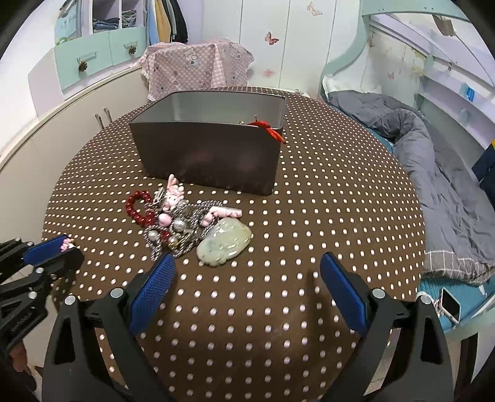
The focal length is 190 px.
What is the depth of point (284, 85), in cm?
150.8
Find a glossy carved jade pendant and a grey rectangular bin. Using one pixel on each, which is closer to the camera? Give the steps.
Glossy carved jade pendant: pixel (225, 244), depth ≈ 13.5 cm
Grey rectangular bin: pixel (210, 161), depth ≈ 16.2 cm
Compare the depths: 13.5 < 16.2
Answer: glossy carved jade pendant
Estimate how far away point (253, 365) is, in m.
0.084
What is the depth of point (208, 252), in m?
0.129
